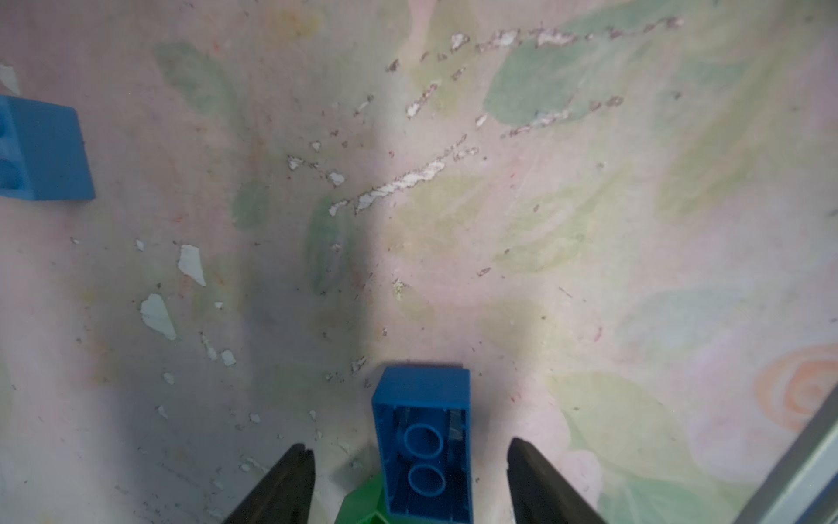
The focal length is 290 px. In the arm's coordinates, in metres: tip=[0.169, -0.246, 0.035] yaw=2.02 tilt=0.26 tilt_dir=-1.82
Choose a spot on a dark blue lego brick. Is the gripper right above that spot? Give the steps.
Dark blue lego brick: pixel (422, 435)
Where the gripper would land: (411, 441)
Gap right in the image ≈ 0.003 m
Gap up in the image ≈ -0.001 m
Image right, in the arm's axes = (cos(yaw), sin(yaw)) = (cos(2.02), sin(2.02)) = (-0.434, 0.901)
Image up, in the arm's axes = (-sin(yaw), cos(yaw)) = (-0.901, -0.434)
Move = gap right × image right + gap up × image up = 0.003 × (-0.434, 0.901) + (-0.001) × (-0.901, -0.434) = (0.000, 0.003) m
Goal = tip + move = (0.169, -0.246) + (0.000, 0.003) = (0.169, -0.243) m
Distance to move = √(0.000² + 0.003²) = 0.003 m
Lined up (within 0.02 m)? 0.003 < 0.02, so yes
